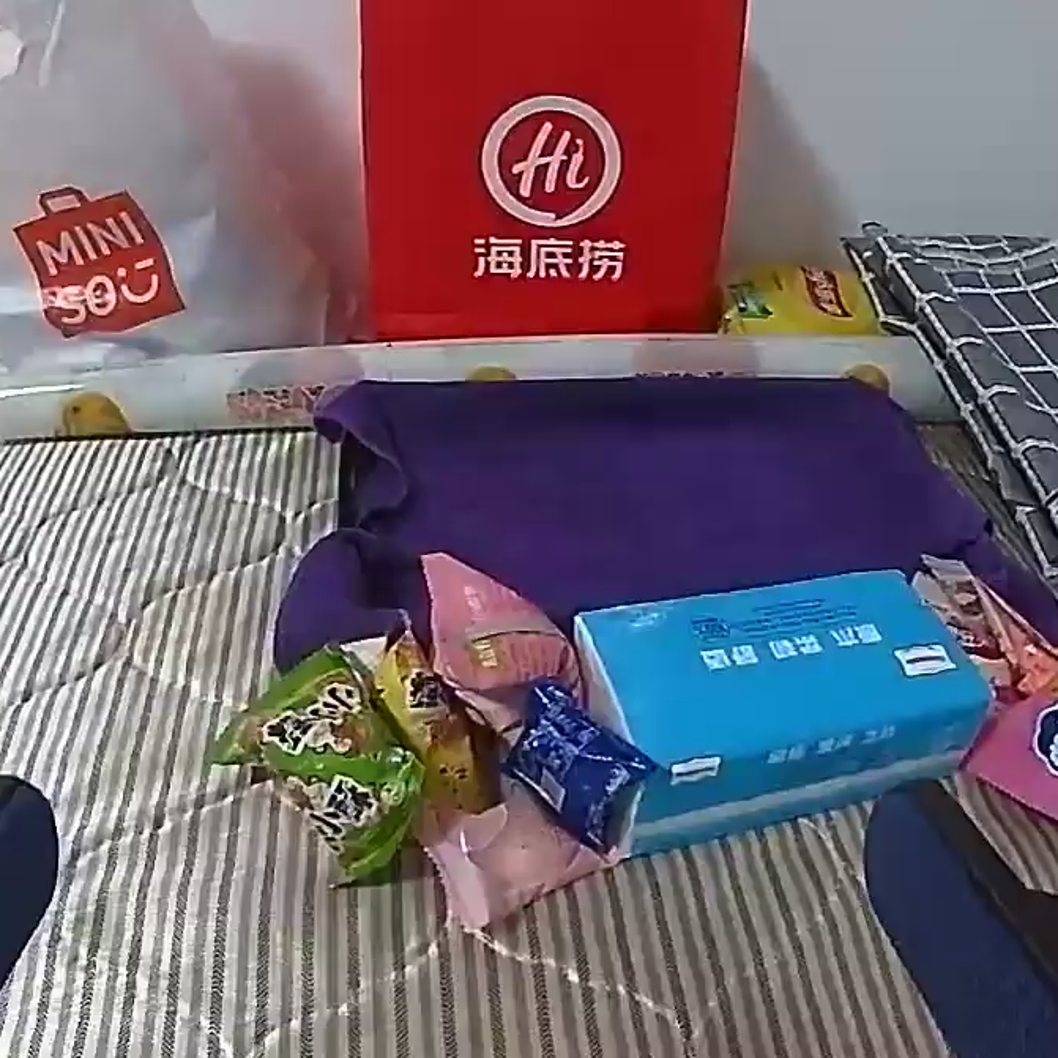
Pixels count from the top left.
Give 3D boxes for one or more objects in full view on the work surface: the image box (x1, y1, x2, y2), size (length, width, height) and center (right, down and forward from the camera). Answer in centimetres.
- green snack bag: [210, 648, 424, 883]; [6.9, 6.2, 6.7]; [-6.4, 9.0, 34.0] cm

